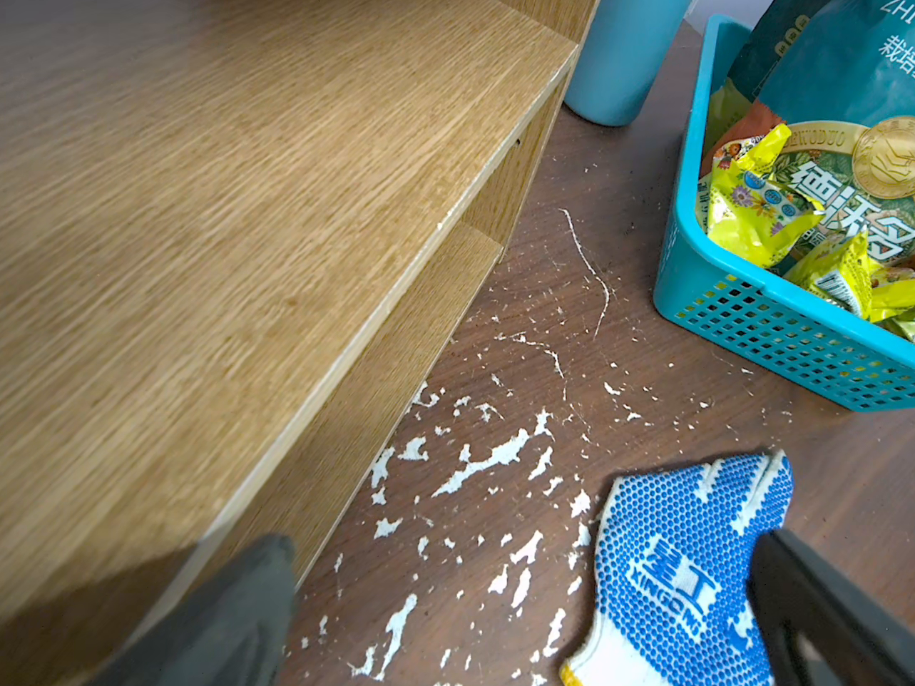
For alignment with the teal basket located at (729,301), is a left correction of the hand required? Return a boolean.
False
In gripper-forward terms, how far away is the teal basket from the tips? Tell me briefly.
About 0.232 metres along the axis.
